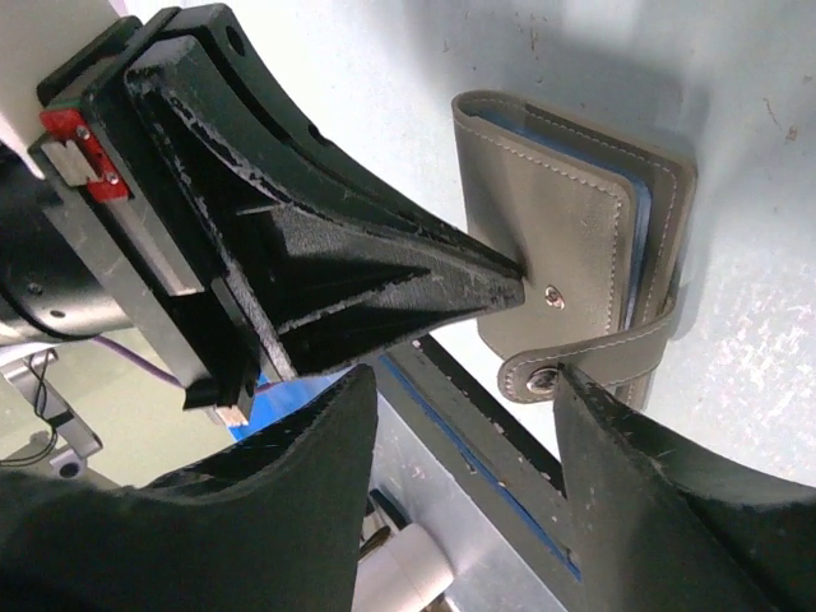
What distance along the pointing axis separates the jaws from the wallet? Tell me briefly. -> The approach-axis offset between the TCP and the wallet is 1.4 inches.
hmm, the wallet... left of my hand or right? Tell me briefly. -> The wallet is positioned to the gripper's right.
